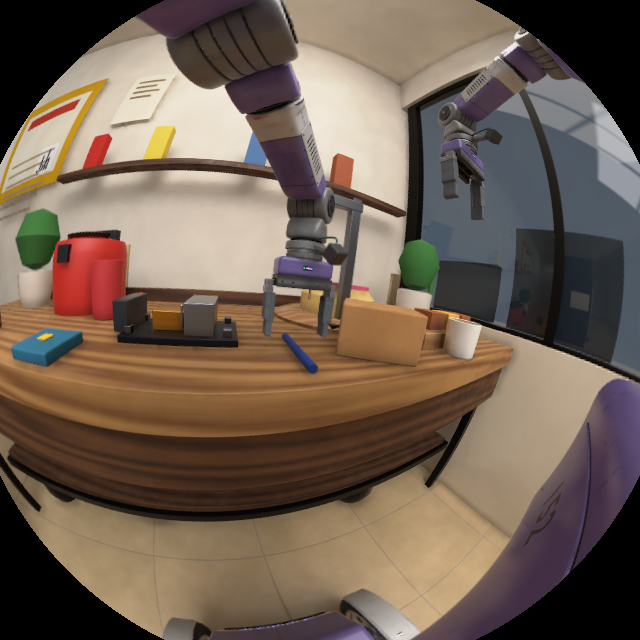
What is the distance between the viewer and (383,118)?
3.531ft

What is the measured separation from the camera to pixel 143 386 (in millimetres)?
182

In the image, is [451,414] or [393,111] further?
[393,111]

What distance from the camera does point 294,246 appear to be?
0.33m

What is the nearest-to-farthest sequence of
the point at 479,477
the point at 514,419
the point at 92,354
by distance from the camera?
the point at 92,354
the point at 514,419
the point at 479,477

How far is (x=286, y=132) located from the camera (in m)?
0.17

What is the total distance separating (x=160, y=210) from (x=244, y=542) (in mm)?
1536

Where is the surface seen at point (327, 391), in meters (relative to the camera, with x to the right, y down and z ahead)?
(0.010, 0.095, 0.273)

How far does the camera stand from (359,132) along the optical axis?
1049 millimetres

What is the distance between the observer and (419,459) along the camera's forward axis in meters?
0.74

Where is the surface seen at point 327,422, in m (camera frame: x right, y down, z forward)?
(0.011, 0.149, 0.287)

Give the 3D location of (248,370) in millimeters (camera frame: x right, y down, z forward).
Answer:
(-101, 71, 285)

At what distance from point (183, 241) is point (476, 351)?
1.29 m

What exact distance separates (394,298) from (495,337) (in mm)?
573

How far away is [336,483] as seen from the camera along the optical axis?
0.59 m

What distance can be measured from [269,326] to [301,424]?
164 mm

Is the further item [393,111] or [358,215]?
[393,111]

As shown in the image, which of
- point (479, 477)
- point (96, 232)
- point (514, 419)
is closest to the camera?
point (96, 232)

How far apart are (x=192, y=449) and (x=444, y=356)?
0.55 m

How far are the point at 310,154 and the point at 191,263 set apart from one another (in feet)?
3.04

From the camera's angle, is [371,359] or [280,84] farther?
[371,359]

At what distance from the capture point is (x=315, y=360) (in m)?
0.36

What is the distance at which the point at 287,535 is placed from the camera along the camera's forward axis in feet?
1.82
